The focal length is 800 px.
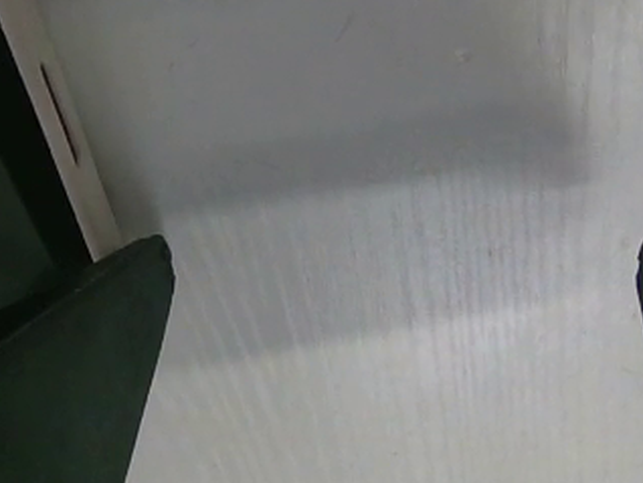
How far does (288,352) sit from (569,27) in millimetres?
91

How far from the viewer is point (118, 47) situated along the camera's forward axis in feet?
0.446

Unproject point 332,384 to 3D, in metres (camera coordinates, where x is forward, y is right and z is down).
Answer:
(0.185, 0.003, 0.032)

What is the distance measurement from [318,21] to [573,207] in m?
0.067

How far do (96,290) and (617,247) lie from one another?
109 mm

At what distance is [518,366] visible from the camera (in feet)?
0.614

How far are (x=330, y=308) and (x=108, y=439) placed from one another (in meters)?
0.059

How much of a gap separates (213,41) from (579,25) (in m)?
0.066

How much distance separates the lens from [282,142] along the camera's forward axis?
148 mm

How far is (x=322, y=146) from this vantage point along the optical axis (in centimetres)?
15.0

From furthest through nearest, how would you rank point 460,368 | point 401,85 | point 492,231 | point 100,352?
point 460,368, point 492,231, point 401,85, point 100,352

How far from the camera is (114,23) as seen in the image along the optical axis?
13.3 centimetres

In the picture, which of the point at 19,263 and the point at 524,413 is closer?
the point at 19,263

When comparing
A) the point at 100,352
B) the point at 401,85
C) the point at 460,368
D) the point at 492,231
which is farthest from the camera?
the point at 460,368

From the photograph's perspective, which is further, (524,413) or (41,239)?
(524,413)

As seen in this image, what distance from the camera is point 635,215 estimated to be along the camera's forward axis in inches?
6.48

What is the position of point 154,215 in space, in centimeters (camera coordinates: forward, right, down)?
(15.5, -3.1, -0.5)

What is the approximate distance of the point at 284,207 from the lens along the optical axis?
15.7 centimetres

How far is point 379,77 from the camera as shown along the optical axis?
0.142 metres

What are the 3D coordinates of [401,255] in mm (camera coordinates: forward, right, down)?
(166, 17, 3)

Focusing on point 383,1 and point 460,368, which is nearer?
point 383,1

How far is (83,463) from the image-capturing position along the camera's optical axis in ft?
0.390
